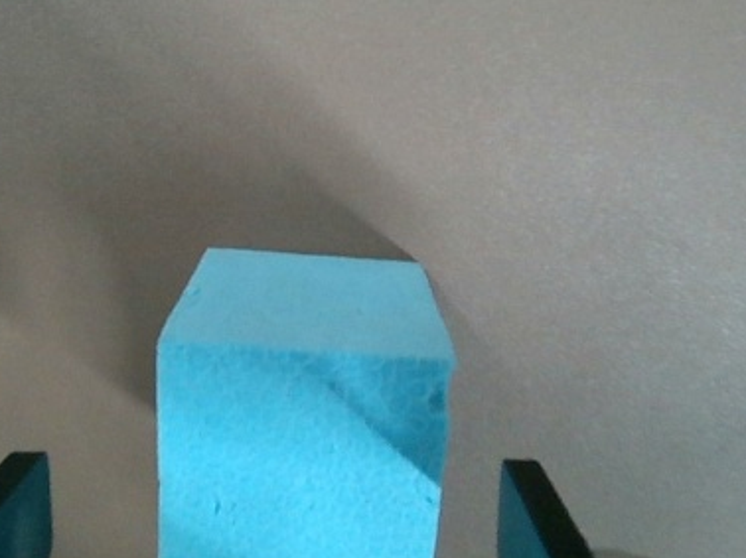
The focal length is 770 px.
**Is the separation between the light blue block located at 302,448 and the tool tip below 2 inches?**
Yes

